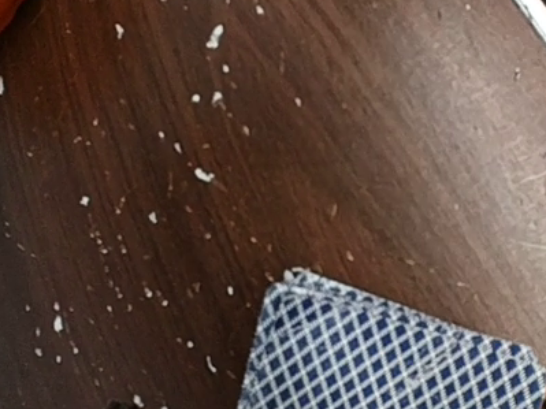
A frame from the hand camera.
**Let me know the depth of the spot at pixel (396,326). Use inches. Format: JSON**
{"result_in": 3.6}

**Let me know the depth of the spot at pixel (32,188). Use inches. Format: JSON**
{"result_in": 6.2}

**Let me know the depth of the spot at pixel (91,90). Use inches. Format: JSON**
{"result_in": 6.1}

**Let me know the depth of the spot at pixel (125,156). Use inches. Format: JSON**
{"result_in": 5.8}

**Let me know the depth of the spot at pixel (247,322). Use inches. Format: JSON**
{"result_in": 5.1}

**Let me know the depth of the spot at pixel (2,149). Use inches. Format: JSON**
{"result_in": 6.6}

